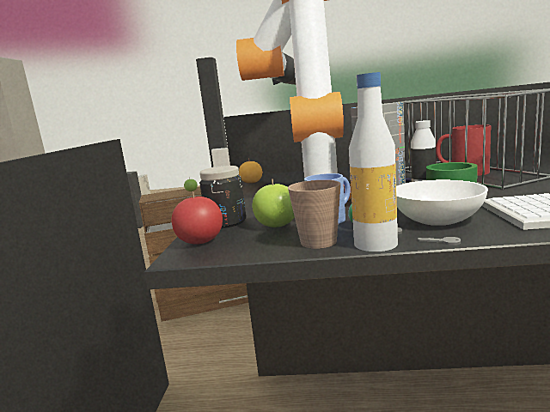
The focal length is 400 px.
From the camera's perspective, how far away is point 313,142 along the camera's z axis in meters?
0.768

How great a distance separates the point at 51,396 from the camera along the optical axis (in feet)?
2.767

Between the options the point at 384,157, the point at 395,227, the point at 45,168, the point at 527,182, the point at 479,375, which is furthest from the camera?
the point at 479,375

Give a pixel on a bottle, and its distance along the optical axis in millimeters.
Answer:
[422, 150], 840 millimeters

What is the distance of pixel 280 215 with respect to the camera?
0.651 metres

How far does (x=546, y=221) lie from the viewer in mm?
544

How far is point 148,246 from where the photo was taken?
71.79 inches

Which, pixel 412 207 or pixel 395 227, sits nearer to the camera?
pixel 395 227

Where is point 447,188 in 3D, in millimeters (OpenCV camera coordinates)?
(295, -30, 676)

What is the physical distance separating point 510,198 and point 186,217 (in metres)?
0.524

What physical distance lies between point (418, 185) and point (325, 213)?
0.232 metres

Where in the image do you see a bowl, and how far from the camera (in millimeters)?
(440, 209), 565 millimeters

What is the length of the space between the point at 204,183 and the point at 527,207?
0.515m

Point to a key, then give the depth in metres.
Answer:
(443, 240), 0.535 metres

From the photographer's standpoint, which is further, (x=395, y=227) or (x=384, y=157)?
(x=395, y=227)

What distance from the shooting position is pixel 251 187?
1.048 meters

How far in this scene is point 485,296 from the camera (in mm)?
1315

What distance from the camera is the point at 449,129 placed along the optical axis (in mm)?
861

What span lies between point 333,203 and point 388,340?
1.008 meters

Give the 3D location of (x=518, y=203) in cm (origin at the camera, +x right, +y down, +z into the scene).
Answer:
(37.9, -0.3, 61.5)
